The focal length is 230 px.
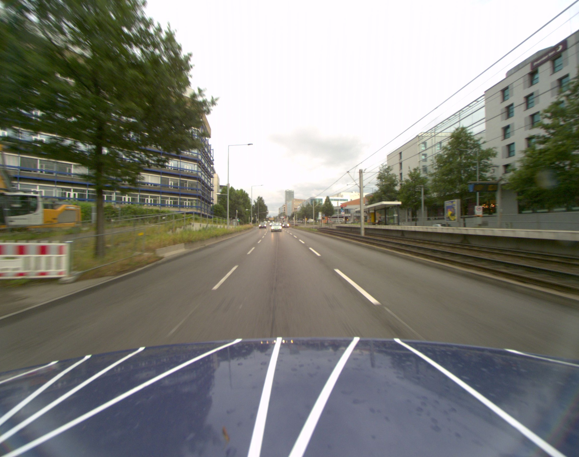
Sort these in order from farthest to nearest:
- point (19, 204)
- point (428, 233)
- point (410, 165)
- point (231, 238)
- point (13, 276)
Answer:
point (410, 165) > point (231, 238) > point (428, 233) > point (19, 204) > point (13, 276)

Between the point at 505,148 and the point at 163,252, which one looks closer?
the point at 163,252

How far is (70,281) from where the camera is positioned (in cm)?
604

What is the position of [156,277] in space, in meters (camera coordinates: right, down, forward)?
(-4.27, 1.58, 7.19)

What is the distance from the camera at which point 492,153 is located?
31.5 metres

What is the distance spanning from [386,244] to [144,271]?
15246 millimetres

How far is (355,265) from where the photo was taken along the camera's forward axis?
8468 millimetres

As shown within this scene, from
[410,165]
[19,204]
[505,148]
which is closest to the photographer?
[19,204]

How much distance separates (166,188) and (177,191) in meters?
2.04

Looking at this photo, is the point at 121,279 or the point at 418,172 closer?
the point at 121,279

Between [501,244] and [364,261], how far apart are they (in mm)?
10488

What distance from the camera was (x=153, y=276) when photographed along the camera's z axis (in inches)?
296

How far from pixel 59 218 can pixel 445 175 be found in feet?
144

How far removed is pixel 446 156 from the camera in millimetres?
35648

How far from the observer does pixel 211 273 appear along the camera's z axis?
7738mm

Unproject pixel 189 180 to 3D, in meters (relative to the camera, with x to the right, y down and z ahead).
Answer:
(-21.12, -10.07, 47.09)

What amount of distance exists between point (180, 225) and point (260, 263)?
922 centimetres

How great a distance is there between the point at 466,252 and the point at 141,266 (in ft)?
51.0

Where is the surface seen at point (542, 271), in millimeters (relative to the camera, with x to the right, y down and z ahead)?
(8477, 1434, 8122)

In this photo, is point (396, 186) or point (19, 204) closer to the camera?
point (19, 204)

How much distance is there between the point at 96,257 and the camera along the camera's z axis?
7.85 m

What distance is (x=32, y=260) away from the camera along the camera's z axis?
548 centimetres

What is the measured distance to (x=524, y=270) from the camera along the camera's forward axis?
7.81m
